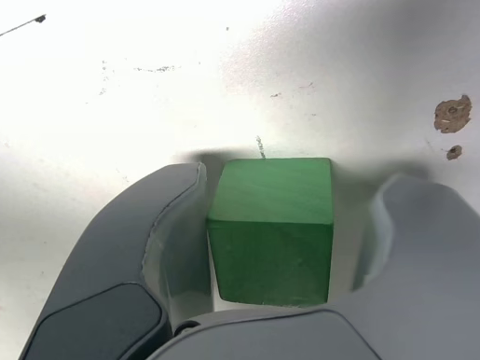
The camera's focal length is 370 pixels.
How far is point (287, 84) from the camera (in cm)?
12.5
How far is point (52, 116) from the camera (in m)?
0.15
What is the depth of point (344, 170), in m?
0.14
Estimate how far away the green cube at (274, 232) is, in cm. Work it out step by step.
Physical size ≈ 3.8 cm
Endpoints: (208, 232), (333, 232)
Size in pixels = 333 - 208 = 125 px
Depth = focal length * physical size / size in pixels = 370 * 3.8 / 125 = 11.2 cm
